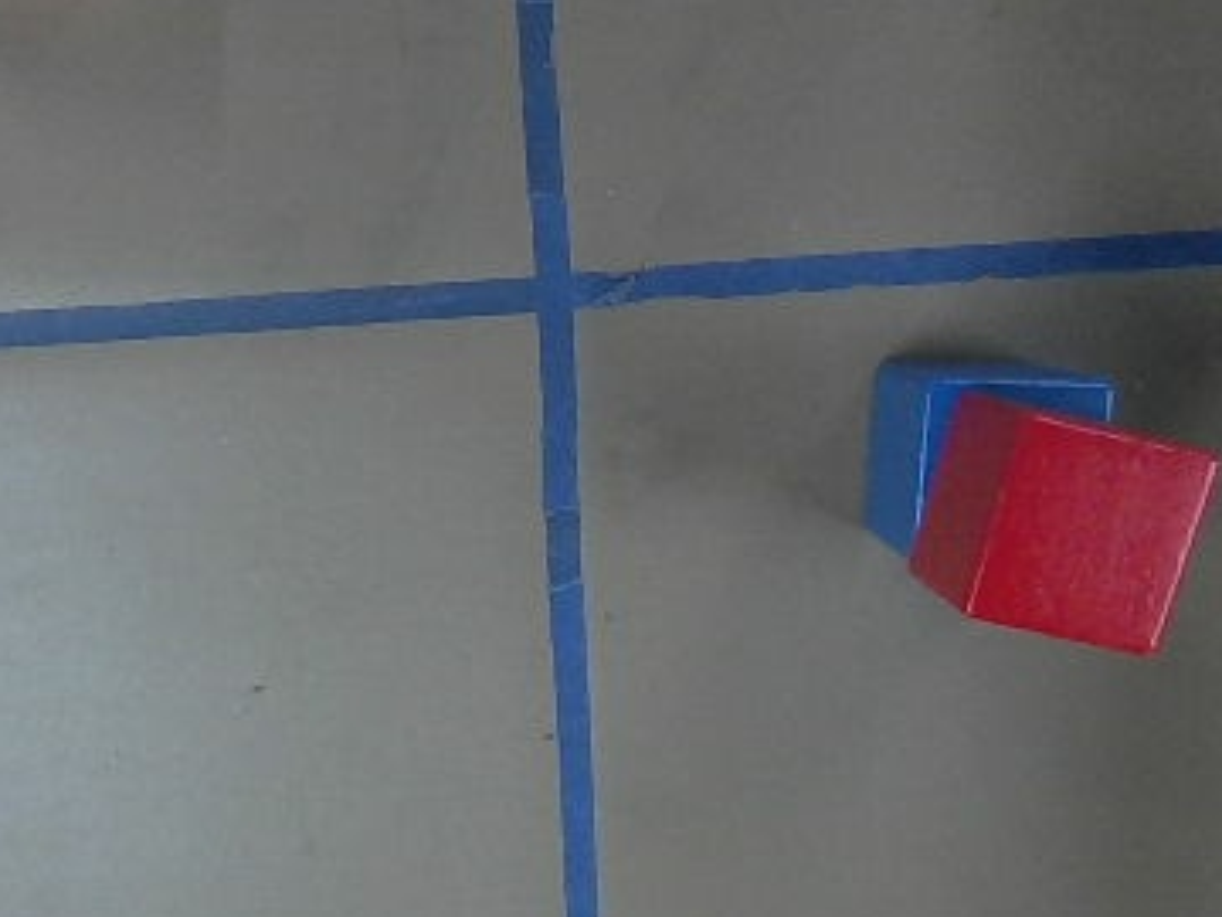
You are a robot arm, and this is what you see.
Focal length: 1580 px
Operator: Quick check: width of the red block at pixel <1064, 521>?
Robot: My estimate is 6.1 cm.
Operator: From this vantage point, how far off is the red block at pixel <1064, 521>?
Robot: Close to 36.4 cm.
